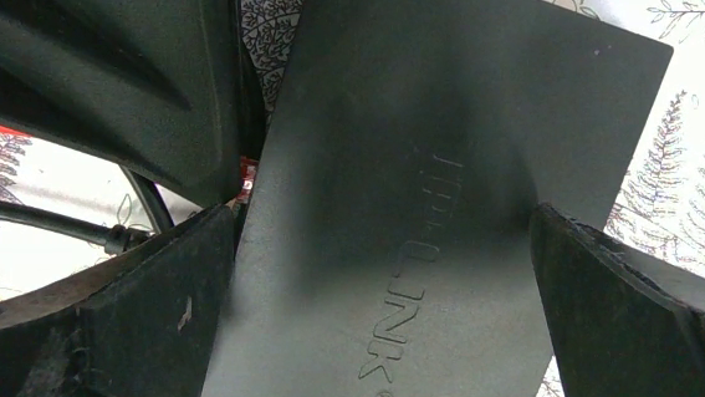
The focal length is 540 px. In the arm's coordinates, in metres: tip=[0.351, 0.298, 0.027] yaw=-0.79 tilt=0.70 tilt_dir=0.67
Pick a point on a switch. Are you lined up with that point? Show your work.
Switch: pixel (438, 182)
Where the gripper would land, going straight down: (382, 216)
Error right in the picture ≈ 0.015 m
Error up in the picture ≈ 0.009 m
Picture right, in the arm's axes = (cos(yaw), sin(yaw)) = (cos(-0.79), sin(-0.79)) = (0.704, -0.710)
Picture up, in the arm's axes = (-sin(yaw), cos(yaw)) = (0.710, 0.704)
Move = error right * picture right + error up * picture up = 0.015 * (0.704, -0.710) + 0.009 * (0.710, 0.704) = (0.017, -0.004) m
New position = tip + move = (0.351, 0.298) + (0.017, -0.004) = (0.368, 0.294) m
Length of the move = sqrt(0.017^2 + (-0.004)^2) = 0.017 m
Lined up (within 0.02 m)? 0.017 < 0.02, so yes
